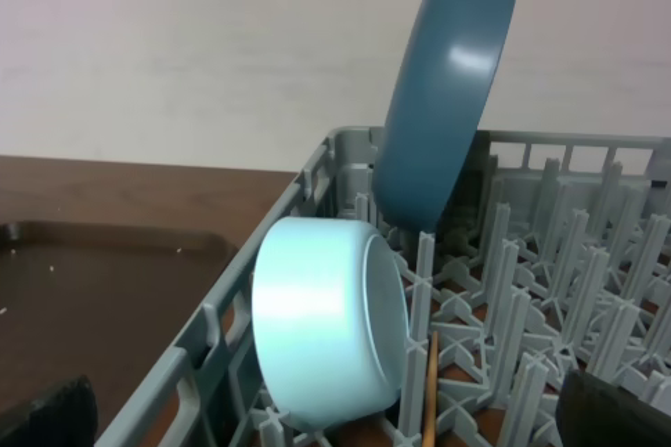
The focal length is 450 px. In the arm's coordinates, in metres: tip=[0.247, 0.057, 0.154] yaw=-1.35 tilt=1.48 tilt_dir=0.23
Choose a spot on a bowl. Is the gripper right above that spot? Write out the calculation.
Bowl: pixel (327, 318)
Going straight down, the gripper lands: below the image
Offset right in the image ≈ -0.004 m
Offset up in the image ≈ 0.094 m
Image right, in the arm's axes = (cos(yaw), sin(yaw)) = (cos(-1.35), sin(-1.35)) = (0.219, -0.976)
Image up, in the arm's axes = (-sin(yaw), cos(yaw)) = (0.976, 0.219)
Move = offset right × image right + offset up × image up = -0.004 × (0.219, -0.976) + 0.094 × (0.976, 0.219) = (0.091, 0.024) m
Goal = tip + move = (0.247, 0.057) + (0.091, 0.024) = (0.338, 0.081) m
Length of the move = √(0.091² + 0.024²) = 0.094 m
Lined up (within 0.02 m)? 0.094 ≥ 0.02, so no
